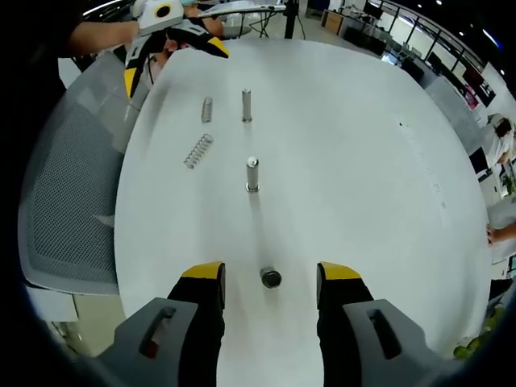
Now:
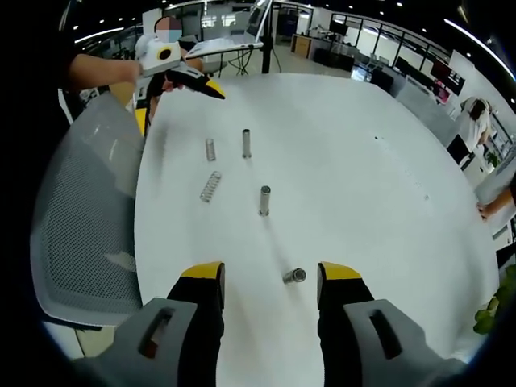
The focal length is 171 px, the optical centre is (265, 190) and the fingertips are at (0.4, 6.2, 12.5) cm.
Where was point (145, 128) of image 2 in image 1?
[132, 88]
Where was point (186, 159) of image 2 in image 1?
[180, 118]
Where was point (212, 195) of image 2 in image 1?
[199, 160]
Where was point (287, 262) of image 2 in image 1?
[274, 248]
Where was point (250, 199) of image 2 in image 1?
[240, 170]
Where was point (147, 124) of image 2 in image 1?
[139, 83]
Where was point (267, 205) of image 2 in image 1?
[256, 180]
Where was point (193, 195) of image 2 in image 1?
[177, 159]
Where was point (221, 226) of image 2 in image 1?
[202, 197]
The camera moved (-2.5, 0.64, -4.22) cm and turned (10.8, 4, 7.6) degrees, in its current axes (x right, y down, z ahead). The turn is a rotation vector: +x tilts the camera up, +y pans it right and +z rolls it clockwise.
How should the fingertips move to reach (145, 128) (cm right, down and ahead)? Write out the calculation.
Match in image 1: (132, 88)
Lens distortion: too large to triangulate
Depth ~ 20.1 cm
Right of the camera ~ -18.2 cm
Down from the camera ~ -9.4 cm
From the fingertips = (right, down, depth) - fingertips = (-18.2, -9.4, 20.1) - (0.4, 6.2, 12.5) = (-18.6, -15.6, 7.6) cm
Is that point where the fingertips would close? no
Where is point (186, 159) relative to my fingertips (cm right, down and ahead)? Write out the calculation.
Match in image 1: (180, 118)
Lens distortion: too large to triangulate
Depth ~ 29.7 cm
Right of the camera ~ -14.9 cm
Down from the camera ~ -5.9 cm
From the fingertips = (right, down, depth) - fingertips = (-14.9, -5.9, 29.7) - (0.4, 6.2, 12.5) = (-15.3, -12.1, 17.2) cm
Is that point where the fingertips would close? no
